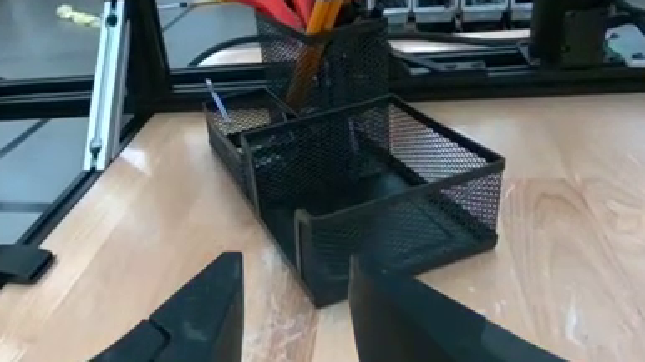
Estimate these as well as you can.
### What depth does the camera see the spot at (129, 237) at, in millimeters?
326 millimeters

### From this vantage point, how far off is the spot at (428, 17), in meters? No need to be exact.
1.95 meters

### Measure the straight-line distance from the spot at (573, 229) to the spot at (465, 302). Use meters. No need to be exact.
0.09 meters

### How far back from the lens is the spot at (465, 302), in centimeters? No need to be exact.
26 centimeters

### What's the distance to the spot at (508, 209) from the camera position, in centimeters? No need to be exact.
33 centimeters

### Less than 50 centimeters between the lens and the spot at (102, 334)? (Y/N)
Y

